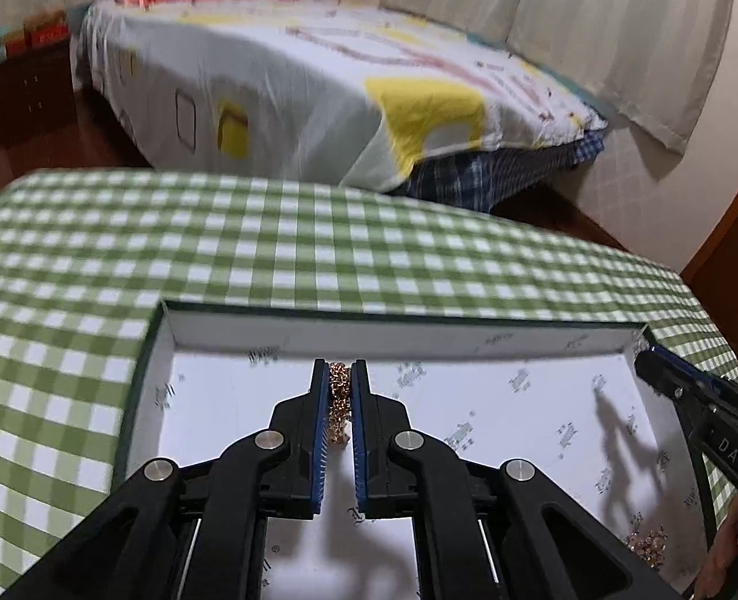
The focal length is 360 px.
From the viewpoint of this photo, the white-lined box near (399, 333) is 6.9 in away.
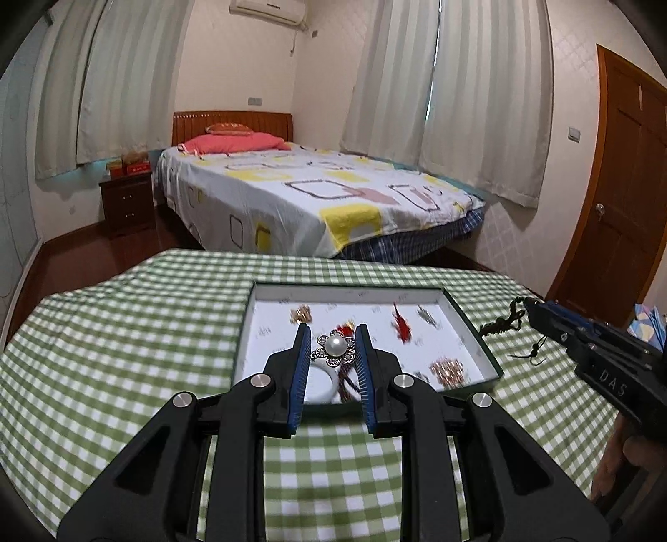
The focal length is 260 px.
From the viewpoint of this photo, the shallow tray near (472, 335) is 13.3 in away.
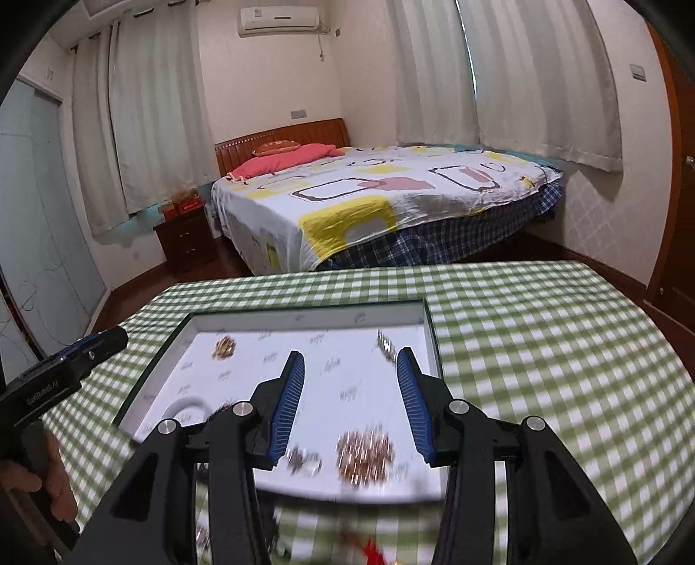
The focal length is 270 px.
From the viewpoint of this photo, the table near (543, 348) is 9.1 in away.
